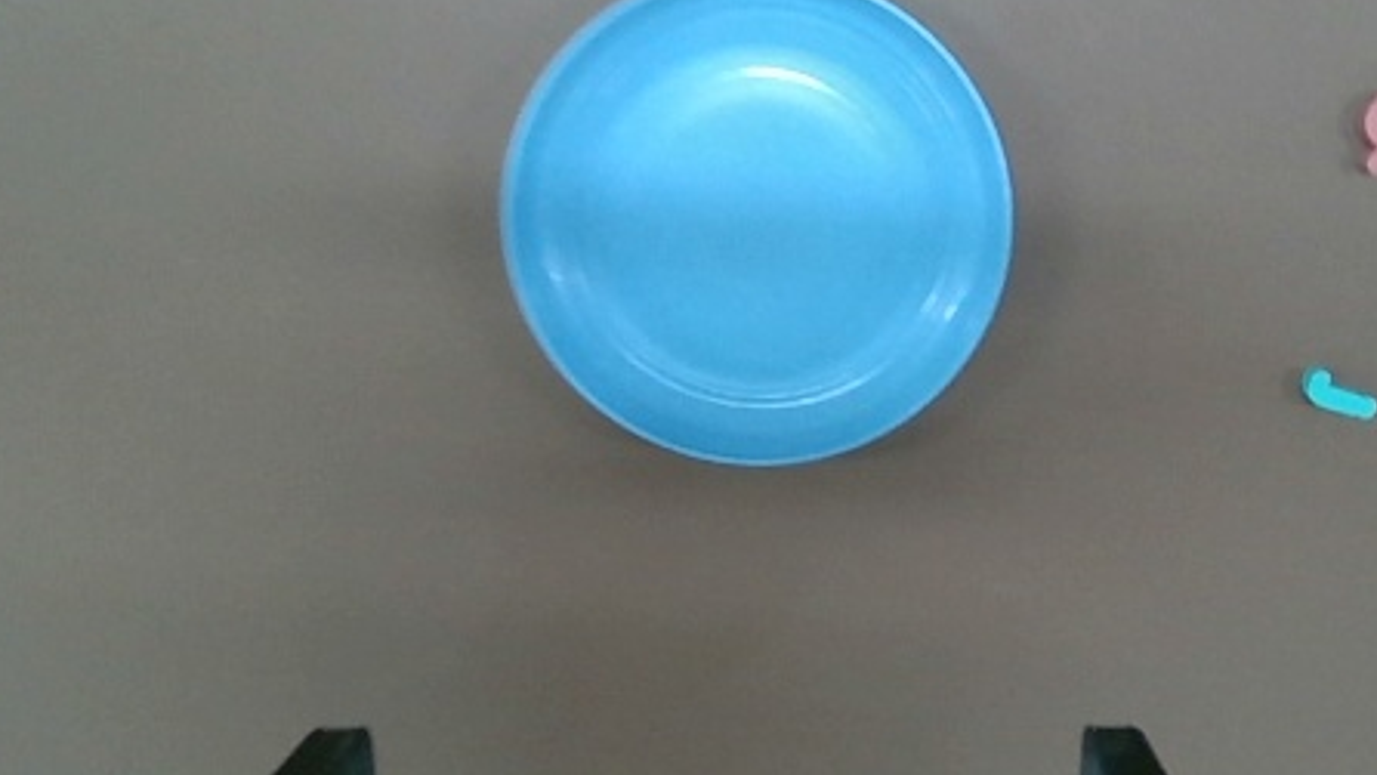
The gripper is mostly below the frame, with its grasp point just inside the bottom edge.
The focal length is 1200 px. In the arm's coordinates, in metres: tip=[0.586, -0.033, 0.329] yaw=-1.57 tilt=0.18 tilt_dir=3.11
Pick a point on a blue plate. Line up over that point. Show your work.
Blue plate: at (757, 211)
Going straight down, the gripper lands at: (784, 234)
Error right in the image ≈ -0.011 m
Error up in the image ≈ 0.009 m
Image right, in the arm's axes = (cos(yaw), sin(yaw)) = (cos(-1.57), sin(-1.57)) = (0.001, -1.000)
Image up, in the arm's axes = (-sin(yaw), cos(yaw)) = (1.000, 0.001)
Move = error right · image right + error up · image up = -0.011 · (0.001, -1.000) + 0.009 · (1.000, 0.001) = (0.009, 0.011) m
New position = tip + move = (0.586, -0.033) + (0.009, 0.011) = (0.595, -0.022) m
Distance to move = √(0.009² + 0.011²) = 0.014 m
Already lined up (within 0.02 m)? 0.014 < 0.02, so yes
